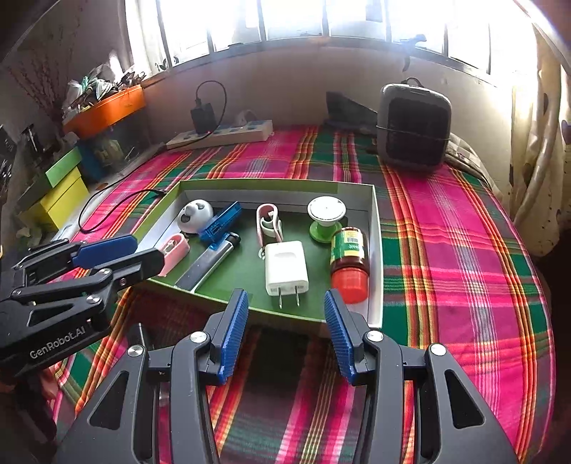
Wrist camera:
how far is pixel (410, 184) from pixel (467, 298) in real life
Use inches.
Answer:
About 7.1 in
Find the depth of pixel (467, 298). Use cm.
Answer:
About 14.4 cm
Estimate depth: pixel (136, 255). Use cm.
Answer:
About 11.3 cm
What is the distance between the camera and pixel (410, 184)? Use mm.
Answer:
About 266 mm
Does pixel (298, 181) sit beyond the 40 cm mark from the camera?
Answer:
No
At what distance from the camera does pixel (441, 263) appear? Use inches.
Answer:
About 6.9 in
